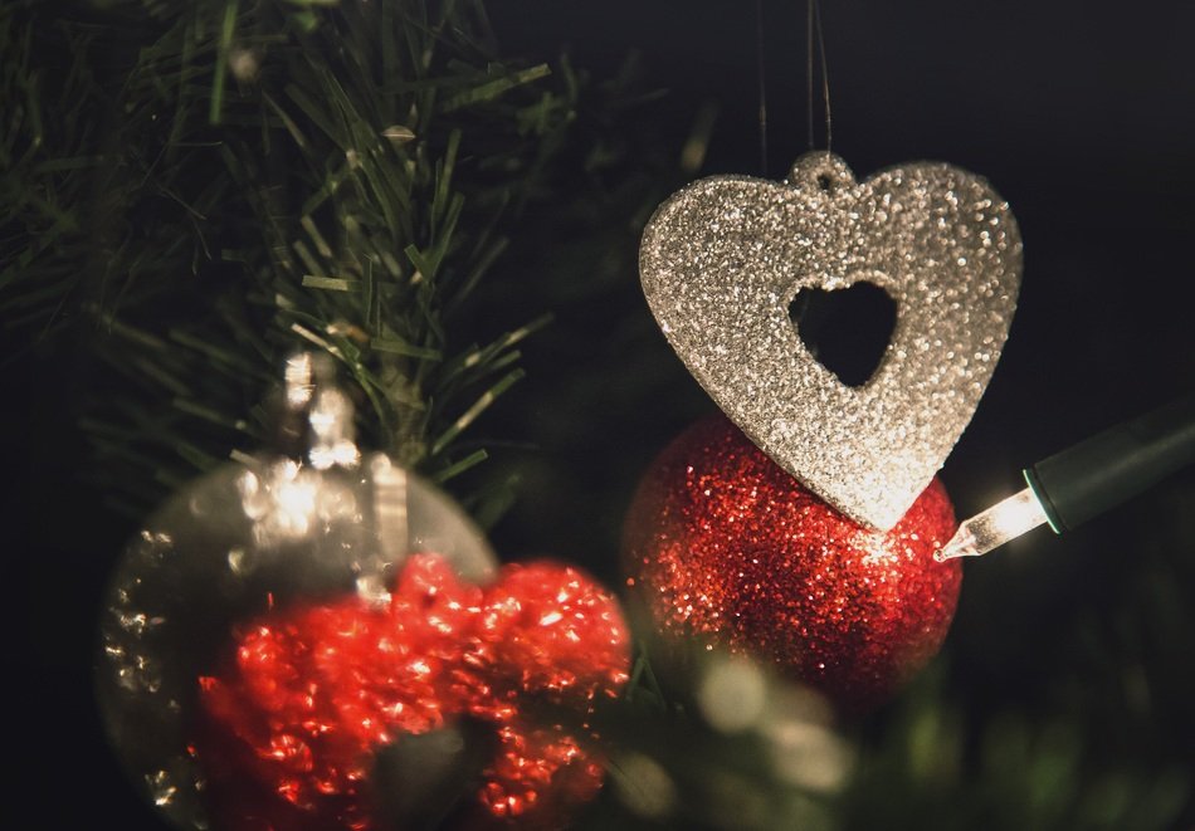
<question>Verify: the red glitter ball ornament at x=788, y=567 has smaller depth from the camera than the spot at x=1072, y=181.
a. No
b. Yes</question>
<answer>b</answer>
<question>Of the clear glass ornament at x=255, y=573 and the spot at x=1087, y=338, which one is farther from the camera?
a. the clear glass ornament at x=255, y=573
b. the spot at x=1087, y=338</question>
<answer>b</answer>
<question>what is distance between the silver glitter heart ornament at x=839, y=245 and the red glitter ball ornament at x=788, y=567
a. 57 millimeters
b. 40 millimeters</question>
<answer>b</answer>
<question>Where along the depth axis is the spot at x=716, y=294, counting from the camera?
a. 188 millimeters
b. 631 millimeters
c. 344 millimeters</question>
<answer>a</answer>
